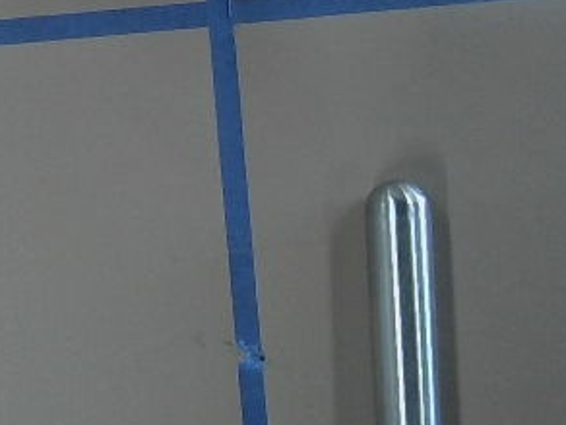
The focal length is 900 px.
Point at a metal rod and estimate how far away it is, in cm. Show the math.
Position in the image: (398, 208)
Edge pixels: (378, 418), (439, 415)
Span in pixels = sqrt((439 - 378)^2 + (418 - 415)^2) = 61 px
Actual span: about 2.3 cm
Depth = focal length * actual span / span in pixels = 900 * 2.3 / 61 = 33.9 cm
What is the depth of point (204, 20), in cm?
35.0
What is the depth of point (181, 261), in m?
0.36
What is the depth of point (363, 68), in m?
0.35
